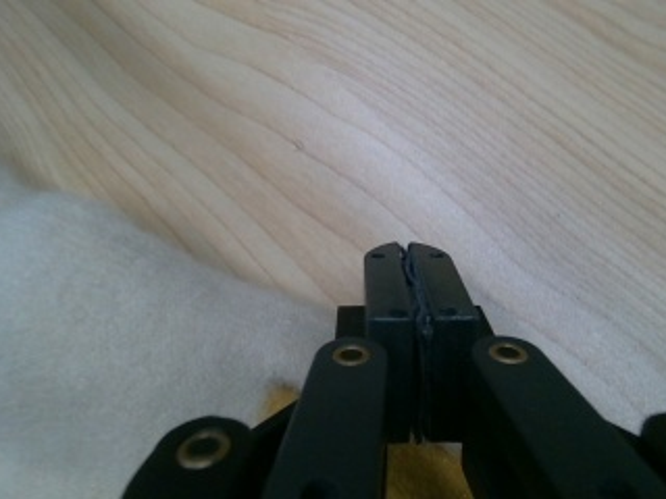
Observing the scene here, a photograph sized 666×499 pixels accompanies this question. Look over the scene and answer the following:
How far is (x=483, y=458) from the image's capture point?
0.065 metres

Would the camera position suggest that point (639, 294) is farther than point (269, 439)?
Yes

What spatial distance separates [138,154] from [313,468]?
0.126 metres

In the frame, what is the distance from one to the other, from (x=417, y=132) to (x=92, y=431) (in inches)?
4.35

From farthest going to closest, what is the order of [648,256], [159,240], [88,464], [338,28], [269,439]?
[338,28]
[159,240]
[648,256]
[88,464]
[269,439]

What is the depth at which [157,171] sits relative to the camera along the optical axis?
0.143m

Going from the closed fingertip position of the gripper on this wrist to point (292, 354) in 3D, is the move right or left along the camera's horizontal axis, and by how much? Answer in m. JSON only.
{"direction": "left", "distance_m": 0.025}

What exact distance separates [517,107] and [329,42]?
66mm

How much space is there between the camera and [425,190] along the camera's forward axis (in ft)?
0.418

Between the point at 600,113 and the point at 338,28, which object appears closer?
the point at 600,113

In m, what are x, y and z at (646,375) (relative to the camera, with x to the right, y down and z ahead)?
(0.074, 0.030, 0.101)

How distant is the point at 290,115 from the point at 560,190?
84 mm

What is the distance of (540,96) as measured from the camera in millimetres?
134

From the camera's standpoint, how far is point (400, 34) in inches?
5.93

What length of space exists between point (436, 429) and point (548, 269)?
0.060 metres

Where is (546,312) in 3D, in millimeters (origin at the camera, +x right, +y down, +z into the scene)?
(54, 16, 110)

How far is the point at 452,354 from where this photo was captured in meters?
0.074

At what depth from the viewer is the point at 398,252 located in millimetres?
101

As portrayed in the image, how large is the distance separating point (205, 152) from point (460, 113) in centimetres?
8.0

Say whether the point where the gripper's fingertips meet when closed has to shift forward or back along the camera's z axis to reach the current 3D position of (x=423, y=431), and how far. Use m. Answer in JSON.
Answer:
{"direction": "back", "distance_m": 0.035}

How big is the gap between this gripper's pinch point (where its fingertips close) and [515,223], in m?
0.036

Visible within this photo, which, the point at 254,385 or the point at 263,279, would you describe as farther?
the point at 263,279

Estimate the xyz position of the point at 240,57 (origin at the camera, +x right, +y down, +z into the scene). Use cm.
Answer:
(-3.1, -6.6, 15.6)

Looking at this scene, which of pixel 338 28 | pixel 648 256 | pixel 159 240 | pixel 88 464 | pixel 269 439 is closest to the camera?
pixel 269 439

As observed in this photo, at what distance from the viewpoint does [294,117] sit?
0.471 feet

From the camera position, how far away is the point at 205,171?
140 mm

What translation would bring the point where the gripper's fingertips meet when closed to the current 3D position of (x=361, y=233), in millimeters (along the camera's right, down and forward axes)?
(-9, -11, 14)
